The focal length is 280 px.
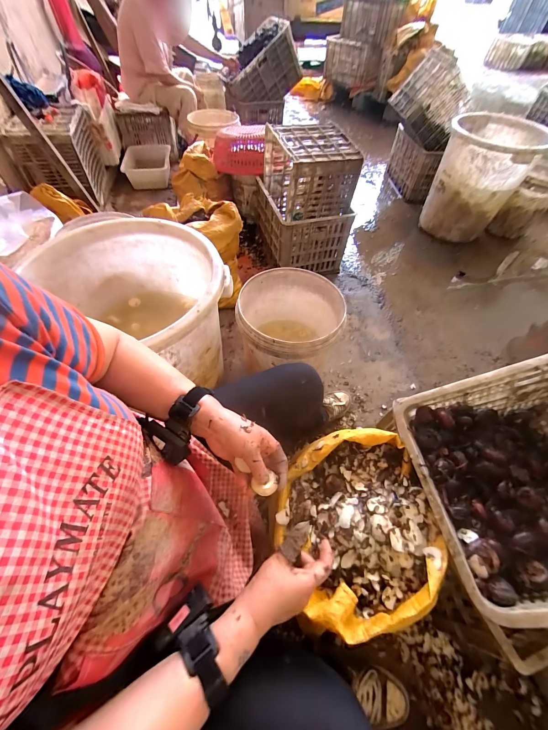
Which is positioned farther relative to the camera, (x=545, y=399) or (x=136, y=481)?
(x=545, y=399)

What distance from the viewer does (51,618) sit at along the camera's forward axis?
182mm

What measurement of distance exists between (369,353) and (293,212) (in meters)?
0.673

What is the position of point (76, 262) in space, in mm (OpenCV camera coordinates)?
(-537, -281, 753)

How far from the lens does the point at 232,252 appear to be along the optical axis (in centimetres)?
109.9

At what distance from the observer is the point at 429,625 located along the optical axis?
660 mm

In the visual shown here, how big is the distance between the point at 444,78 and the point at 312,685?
7.766ft

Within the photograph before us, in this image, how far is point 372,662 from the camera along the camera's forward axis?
0.633 metres

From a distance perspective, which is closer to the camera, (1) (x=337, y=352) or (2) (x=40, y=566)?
(2) (x=40, y=566)

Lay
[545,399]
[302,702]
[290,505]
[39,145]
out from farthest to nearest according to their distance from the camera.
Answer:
[39,145] → [545,399] → [290,505] → [302,702]

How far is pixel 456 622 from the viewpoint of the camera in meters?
0.564

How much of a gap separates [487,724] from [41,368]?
42.04 inches

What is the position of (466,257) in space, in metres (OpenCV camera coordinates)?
(1.157, -0.651, 1.664)

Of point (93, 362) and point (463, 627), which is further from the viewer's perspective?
point (463, 627)

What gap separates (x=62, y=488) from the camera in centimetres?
21.2

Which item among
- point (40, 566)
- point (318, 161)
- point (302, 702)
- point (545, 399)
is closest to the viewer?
point (40, 566)

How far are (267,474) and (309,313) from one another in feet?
2.170

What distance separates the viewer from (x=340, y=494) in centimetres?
51.1

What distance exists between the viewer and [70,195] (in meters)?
1.379

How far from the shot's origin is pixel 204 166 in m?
1.346

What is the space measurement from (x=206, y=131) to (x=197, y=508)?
1.959m

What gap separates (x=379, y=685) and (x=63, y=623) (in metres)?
0.751

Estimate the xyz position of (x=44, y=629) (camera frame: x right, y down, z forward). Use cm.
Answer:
(-14.7, 16.9, 17.7)
